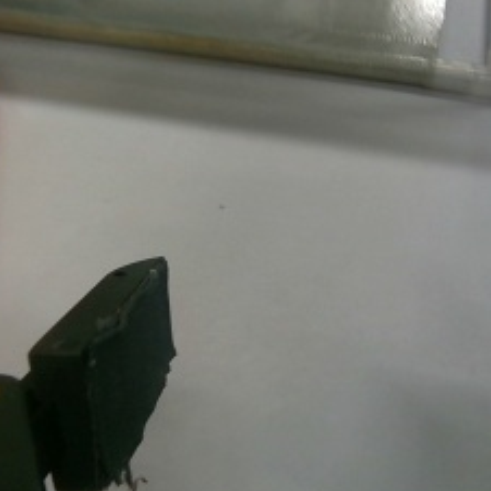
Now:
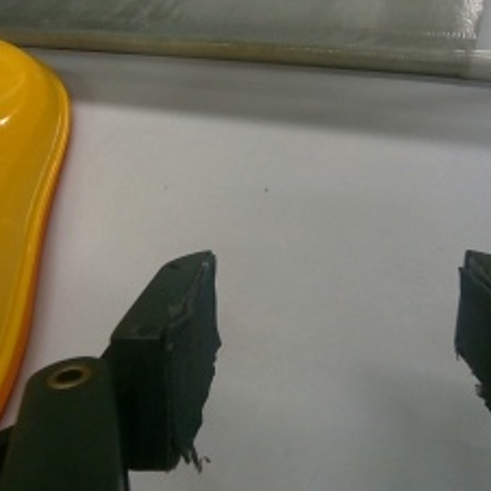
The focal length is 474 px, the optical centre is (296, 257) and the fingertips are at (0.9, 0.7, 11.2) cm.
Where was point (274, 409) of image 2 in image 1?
[245, 423]
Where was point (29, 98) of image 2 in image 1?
out of view
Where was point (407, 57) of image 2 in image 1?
[369, 63]
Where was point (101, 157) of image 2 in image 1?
[25, 160]
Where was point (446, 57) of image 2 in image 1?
[409, 65]
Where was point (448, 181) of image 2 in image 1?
[416, 196]
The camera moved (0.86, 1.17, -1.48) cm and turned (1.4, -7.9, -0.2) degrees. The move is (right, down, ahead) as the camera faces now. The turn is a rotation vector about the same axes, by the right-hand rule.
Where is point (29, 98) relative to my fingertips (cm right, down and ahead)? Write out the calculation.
Match in image 1: out of view, so can't triangulate
Estimated depth ~ 20.9 cm
Right of the camera ~ -11.9 cm
Down from the camera ~ -7.1 cm
Offset = (right, down, depth) - fingertips = (-11.9, -7.1, 20.9) - (0.9, 0.7, 11.2) = (-12.8, -7.8, 9.7) cm
If I closed now, would that point be between the fingertips? no
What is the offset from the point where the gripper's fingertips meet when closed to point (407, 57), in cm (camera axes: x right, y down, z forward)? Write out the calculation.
Match in image 1: (369, 63)
Lens distortion: small
Corrected for the turn = (369, 63) rotated by (-1.4, 7.9, 0.2) degrees = (437, 71)
Parallax in x = 437 - 407 = 30 px
Pixels from centre = 437 - 296 = 141 px
Depth = (focal length * move right - pixels from centre * move ahead) / parallax = (474 * 0.86 - 141 * (-1.48)) / 30 = (407.64 - (-208.68)) / 30 = 616.32 / 30 = 20.5 cm
Right of the camera = (x - centre x) * depth / focal length = (407 - 296) * 20.5 / 474 = 4.8 cm
Down from the camera = (y - centre y) * depth / focal length = (57 - 257) * 20.5 / 474 = -8.6 cm
Offset = (right, down, depth) - fingertips = (4.8, -8.6, 20.5) - (0.9, 0.7, 11.2) = (3.9, -9.3, 9.3) cm
If I closed now, would that point be between the fingertips? no
